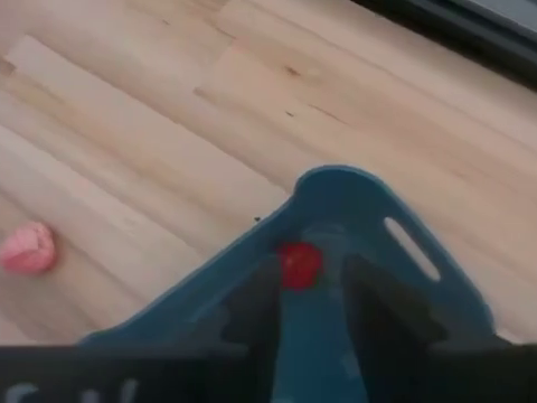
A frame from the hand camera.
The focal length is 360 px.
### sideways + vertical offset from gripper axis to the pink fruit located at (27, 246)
left: 0.153 m, then down: 0.037 m

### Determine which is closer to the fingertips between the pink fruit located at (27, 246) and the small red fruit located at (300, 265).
small red fruit

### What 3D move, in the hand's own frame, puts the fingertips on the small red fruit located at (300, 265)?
left: 0.002 m, then down: 0.035 m, then forward: 0.061 m

